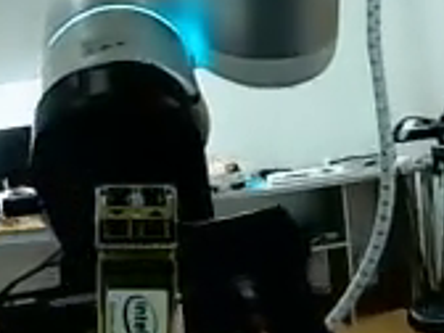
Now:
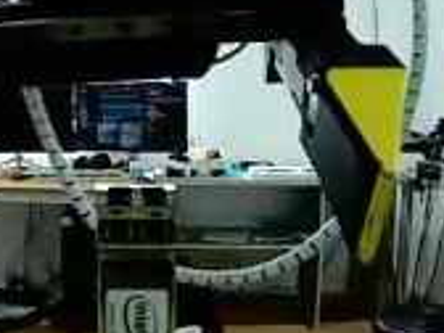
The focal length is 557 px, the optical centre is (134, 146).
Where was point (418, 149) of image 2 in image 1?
[431, 134]
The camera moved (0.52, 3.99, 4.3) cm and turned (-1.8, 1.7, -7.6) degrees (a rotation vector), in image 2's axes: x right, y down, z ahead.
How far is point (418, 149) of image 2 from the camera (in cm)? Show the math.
Match in image 1: (431, 134)
Lens distortion: too large to triangulate
Estimated depth ≈ 221.1 cm
